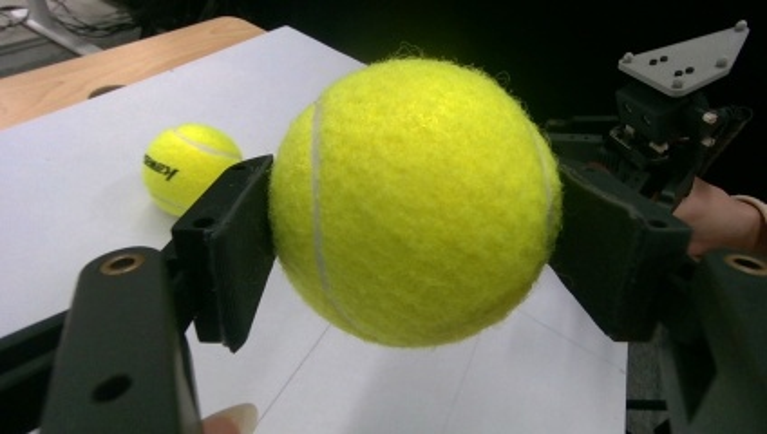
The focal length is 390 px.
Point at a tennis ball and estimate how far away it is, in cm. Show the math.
Pixel: (192, 150)
Opposite edges: (149, 193), (217, 131)
Size in pixels = sqrt((217 - 149)^2 + (193 - 131)^2) = 92 px
Physical size ≈ 6.0 cm
Depth = focal length * physical size / size in pixels = 390 * 6.0 / 92 = 25.4 cm
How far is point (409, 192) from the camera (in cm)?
6.4
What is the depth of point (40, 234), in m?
0.252
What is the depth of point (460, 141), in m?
0.065
